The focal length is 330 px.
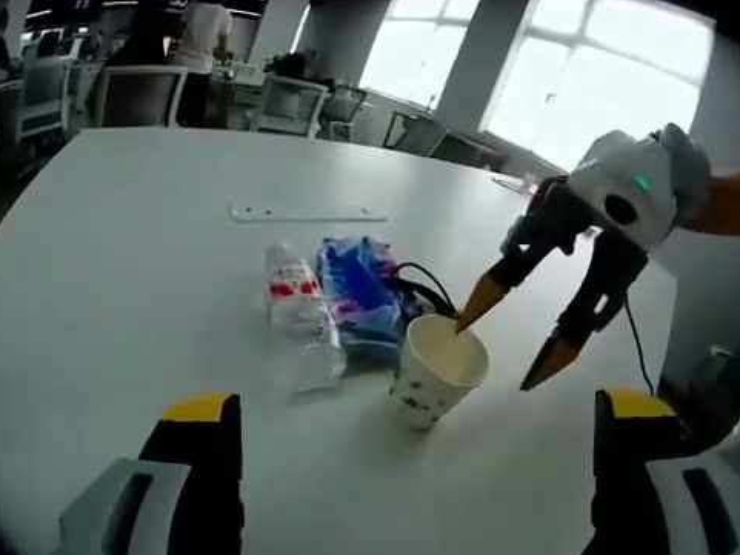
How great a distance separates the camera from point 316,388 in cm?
27.1

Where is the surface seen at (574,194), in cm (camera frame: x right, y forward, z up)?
(13.4, 17.8, 5.4)

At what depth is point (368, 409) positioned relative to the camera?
0.269 metres

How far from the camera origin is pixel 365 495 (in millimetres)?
199

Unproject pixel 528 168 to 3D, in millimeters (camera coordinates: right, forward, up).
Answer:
(1318, 2388, 917)

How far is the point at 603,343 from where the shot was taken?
0.454 m

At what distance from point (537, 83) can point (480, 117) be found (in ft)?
2.164

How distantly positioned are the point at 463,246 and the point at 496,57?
284.4 cm

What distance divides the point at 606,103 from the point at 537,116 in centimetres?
65.1

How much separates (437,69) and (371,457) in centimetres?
384.3

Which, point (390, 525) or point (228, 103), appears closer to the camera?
point (390, 525)

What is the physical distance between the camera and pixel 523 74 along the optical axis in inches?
89.06

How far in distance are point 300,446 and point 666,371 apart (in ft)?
8.488

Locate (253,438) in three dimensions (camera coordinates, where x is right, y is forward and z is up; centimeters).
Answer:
(-9.2, 21.4, -12.2)

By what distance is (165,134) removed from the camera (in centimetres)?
72.0

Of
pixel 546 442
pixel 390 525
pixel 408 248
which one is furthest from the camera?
pixel 408 248

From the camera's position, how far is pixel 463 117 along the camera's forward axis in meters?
2.822

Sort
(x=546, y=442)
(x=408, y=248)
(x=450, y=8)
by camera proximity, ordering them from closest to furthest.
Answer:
(x=546, y=442) → (x=408, y=248) → (x=450, y=8)

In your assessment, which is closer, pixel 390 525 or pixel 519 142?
pixel 390 525

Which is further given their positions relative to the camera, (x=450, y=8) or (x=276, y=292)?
(x=450, y=8)

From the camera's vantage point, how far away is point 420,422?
0.255 meters

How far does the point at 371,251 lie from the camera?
1.365 ft

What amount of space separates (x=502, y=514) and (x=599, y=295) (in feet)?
0.626
